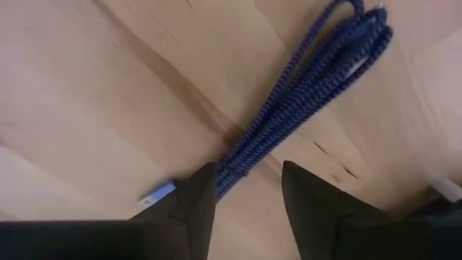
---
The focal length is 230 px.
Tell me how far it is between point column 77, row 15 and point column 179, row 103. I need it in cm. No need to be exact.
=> approximately 5cm
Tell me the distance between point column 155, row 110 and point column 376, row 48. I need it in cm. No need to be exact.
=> approximately 10cm
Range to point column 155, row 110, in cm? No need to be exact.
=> approximately 11cm
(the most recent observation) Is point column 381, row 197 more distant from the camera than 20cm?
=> nope
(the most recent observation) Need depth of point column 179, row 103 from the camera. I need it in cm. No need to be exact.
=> approximately 11cm
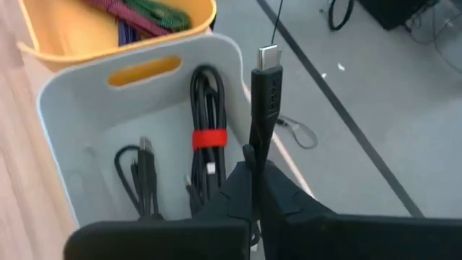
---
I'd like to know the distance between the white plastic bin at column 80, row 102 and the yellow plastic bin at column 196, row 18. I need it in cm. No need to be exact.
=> approximately 13cm
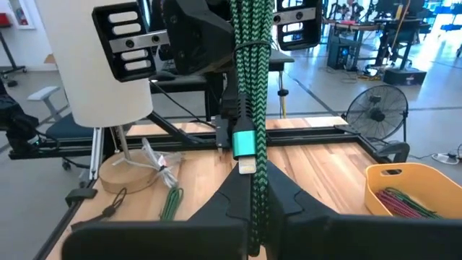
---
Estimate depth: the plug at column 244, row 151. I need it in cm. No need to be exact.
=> approximately 9cm
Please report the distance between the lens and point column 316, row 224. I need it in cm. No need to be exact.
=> approximately 5cm
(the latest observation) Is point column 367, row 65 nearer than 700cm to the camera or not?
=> yep
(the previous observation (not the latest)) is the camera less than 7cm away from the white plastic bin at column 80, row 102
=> nope
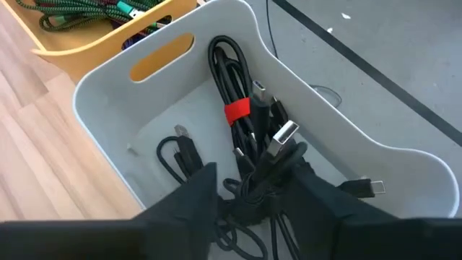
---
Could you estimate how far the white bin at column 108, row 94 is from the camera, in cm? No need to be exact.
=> approximately 16cm
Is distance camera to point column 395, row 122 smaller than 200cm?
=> yep
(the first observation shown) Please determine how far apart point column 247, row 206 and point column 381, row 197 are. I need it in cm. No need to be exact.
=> approximately 9cm
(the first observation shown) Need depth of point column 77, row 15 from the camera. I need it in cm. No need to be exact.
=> approximately 9cm
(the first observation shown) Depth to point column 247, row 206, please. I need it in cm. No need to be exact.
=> approximately 15cm
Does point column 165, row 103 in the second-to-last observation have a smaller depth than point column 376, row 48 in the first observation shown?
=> nope
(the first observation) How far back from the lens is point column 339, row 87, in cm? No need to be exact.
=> approximately 11cm
